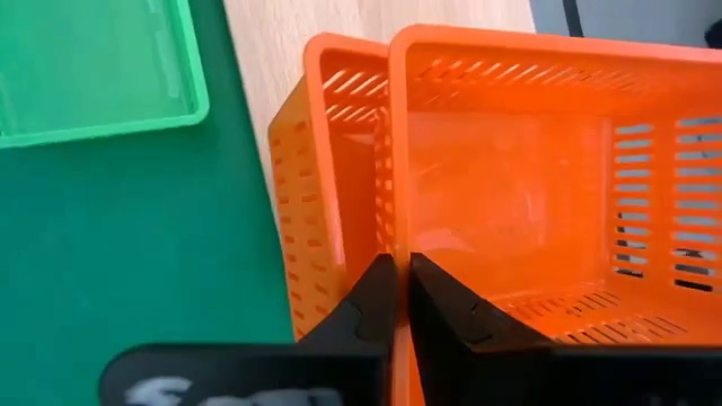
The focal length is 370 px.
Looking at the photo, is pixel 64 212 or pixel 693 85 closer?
pixel 693 85

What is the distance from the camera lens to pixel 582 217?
0.216m

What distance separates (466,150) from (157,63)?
0.600 ft

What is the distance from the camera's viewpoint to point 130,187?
0.680 ft

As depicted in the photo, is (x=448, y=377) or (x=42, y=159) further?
(x=42, y=159)

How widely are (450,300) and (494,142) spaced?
14.0cm

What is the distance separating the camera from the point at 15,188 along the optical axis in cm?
19.1

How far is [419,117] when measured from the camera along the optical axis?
0.177m

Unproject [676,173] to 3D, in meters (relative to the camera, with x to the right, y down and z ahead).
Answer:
(0.170, -0.018, 0.197)

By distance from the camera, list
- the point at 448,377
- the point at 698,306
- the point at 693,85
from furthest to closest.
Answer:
1. the point at 698,306
2. the point at 693,85
3. the point at 448,377

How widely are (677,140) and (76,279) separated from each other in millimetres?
336

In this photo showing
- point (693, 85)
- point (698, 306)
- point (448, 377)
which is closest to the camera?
point (448, 377)

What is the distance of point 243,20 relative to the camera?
0.182 meters

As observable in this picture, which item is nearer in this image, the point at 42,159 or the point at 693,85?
the point at 693,85

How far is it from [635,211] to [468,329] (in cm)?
20.8

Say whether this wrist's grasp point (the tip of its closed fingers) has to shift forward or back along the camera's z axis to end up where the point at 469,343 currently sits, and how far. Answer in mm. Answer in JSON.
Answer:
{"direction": "back", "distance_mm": 51}

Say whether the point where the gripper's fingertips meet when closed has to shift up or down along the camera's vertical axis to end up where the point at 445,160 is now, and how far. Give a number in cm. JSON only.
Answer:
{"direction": "up", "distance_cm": 4.1}

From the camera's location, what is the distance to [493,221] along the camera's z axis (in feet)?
0.647

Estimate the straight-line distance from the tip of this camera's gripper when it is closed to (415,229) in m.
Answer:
0.074

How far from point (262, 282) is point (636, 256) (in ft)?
0.742

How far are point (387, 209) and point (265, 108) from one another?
4.19 inches

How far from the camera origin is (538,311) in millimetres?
196

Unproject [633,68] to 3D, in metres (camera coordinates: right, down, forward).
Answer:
(0.104, -0.053, 0.139)

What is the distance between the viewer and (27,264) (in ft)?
0.628

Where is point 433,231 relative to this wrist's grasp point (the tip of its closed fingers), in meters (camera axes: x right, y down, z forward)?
(0.025, -0.005, 0.077)

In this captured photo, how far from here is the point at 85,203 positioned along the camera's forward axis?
0.657 ft

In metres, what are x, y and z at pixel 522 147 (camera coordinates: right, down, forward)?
(0.087, -0.032, 0.199)
